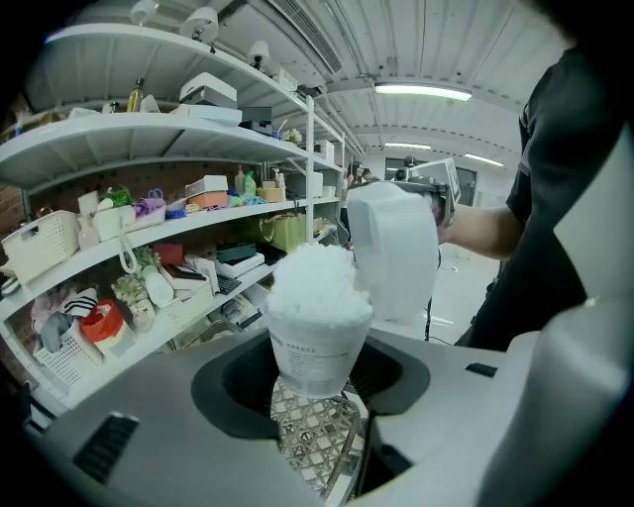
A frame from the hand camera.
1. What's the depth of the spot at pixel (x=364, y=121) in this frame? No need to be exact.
Maybe 106 in.
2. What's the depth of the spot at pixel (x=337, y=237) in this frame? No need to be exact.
Maybe 94 in.
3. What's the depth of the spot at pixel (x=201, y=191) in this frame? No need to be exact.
Maybe 24 in.
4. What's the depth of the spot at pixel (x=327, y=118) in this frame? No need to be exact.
Maybe 82 in.
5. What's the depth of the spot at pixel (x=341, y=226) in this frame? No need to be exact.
Maybe 65 in.
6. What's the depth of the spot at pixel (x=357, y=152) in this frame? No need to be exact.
Maybe 160 in.
